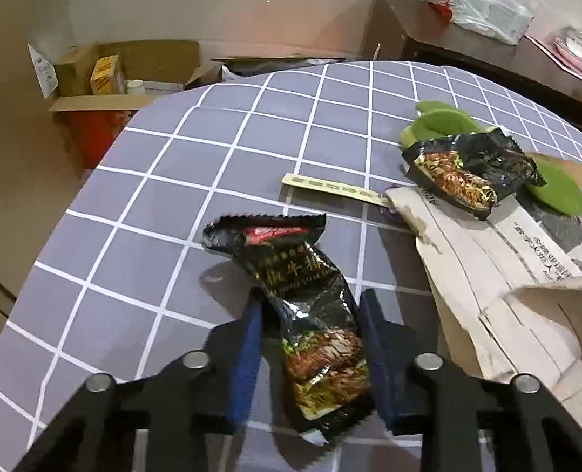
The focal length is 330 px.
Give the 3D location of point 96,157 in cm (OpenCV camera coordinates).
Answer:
(-70.3, -27.0, 102.9)

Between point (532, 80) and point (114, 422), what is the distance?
2.620ft

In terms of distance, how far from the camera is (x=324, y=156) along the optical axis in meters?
0.183

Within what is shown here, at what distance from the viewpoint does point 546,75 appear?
0.556 m

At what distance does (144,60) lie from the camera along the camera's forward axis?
94.1 centimetres

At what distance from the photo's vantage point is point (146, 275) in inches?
5.21

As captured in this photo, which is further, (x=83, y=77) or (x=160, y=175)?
(x=83, y=77)

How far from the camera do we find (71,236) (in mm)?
138

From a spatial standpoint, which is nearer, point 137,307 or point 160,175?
point 137,307

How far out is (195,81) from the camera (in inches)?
36.55

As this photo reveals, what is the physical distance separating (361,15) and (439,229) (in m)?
0.946

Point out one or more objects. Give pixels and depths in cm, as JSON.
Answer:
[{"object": "cardboard box", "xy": [129, 71], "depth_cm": 97.1}, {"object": "black snack wrapper", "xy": [306, 315], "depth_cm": 11.2}, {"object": "paper chopstick sleeve", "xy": [336, 190], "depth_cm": 16.3}]

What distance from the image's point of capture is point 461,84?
0.883 ft

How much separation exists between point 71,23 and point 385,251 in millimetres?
1273

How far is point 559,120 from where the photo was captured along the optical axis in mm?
272

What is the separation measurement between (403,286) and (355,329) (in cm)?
4.4

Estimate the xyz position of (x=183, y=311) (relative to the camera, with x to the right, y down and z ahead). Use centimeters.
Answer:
(-4.3, 3.0, 12.6)

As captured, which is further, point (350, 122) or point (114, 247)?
point (350, 122)
